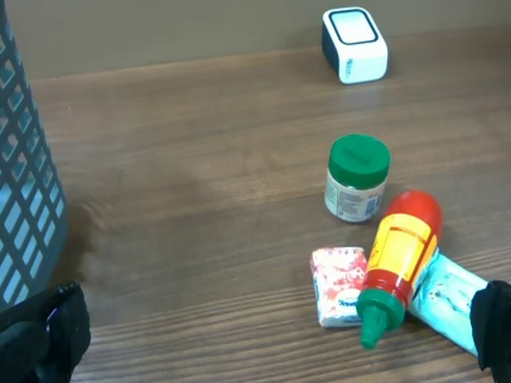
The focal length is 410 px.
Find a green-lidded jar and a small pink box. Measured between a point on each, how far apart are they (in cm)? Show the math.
Green-lidded jar: at (358, 161), depth: about 44.0 cm
Small pink box: at (337, 262), depth: about 41.2 cm
Difference across the image: about 10.5 cm
Depth difference = 44.0 - 41.2 = 2.8 cm
Total distance = sqrt(difference across the image^2 + depth difference^2) = sqrt(10.5^2 + 2.8^2) = 10.9 cm
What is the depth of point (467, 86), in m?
0.707
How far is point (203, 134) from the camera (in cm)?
60.6
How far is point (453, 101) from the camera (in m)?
0.670
